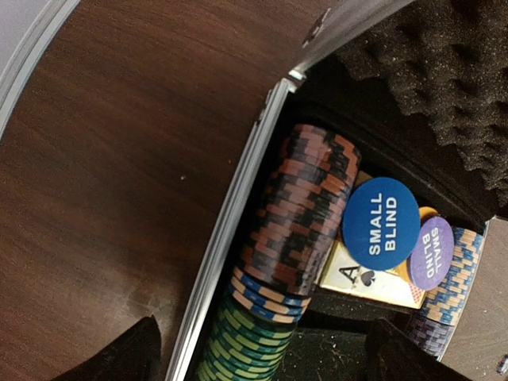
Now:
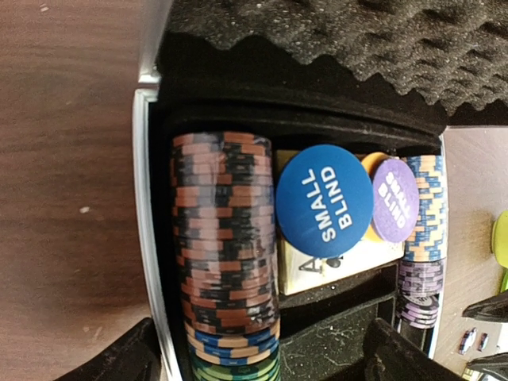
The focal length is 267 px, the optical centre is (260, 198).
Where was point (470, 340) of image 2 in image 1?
[505, 364]
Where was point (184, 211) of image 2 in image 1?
moved
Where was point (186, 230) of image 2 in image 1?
moved
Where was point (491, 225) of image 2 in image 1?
out of view
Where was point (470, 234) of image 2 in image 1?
out of view
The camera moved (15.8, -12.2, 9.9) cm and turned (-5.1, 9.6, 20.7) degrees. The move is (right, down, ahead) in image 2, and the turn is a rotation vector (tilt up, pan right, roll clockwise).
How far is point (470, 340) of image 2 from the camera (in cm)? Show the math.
Same point in image 1: (505, 364)
Lens distortion: too large to triangulate
Depth by eye ≈ 30.7 cm
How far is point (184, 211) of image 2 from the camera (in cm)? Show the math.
Same point in image 1: it moved, so can't triangulate
Depth by eye ≈ 8.4 cm
